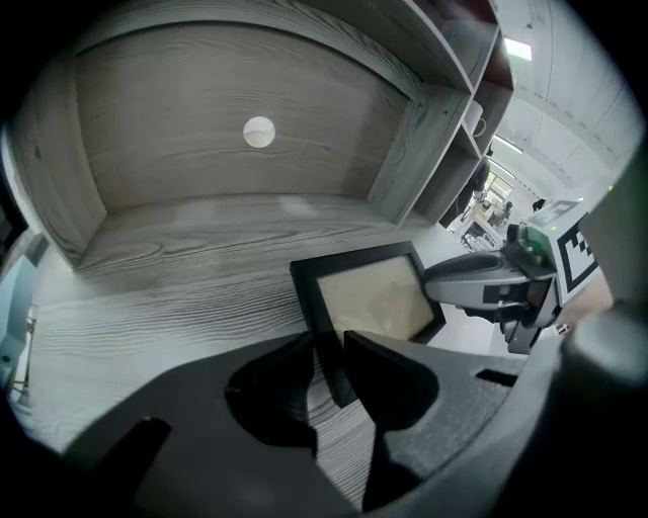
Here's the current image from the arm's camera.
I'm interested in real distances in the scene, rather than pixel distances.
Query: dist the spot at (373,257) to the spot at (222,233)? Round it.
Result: Roughly 0.19 m
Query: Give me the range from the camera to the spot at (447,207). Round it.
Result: Roughly 0.43 m
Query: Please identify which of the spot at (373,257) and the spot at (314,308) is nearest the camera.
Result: The spot at (314,308)
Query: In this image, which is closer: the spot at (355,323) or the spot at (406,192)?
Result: The spot at (355,323)
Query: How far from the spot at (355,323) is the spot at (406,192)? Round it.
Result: Roughly 0.33 m
